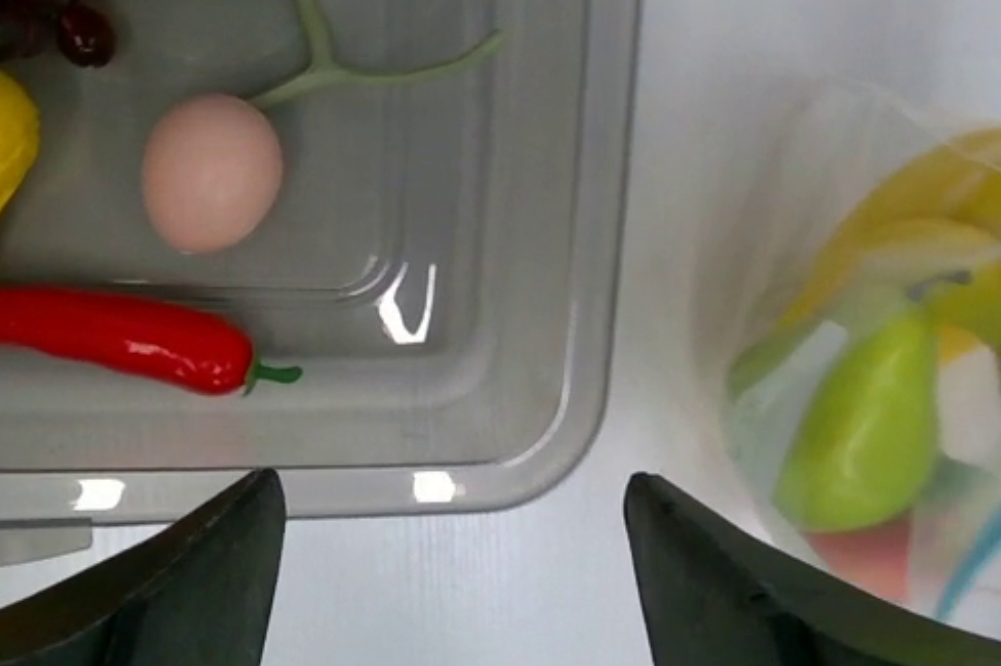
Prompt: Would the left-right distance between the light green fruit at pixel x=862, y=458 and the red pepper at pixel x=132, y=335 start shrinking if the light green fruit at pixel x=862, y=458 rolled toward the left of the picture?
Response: Yes.

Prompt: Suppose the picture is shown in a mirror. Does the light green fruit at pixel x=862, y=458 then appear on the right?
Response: No.

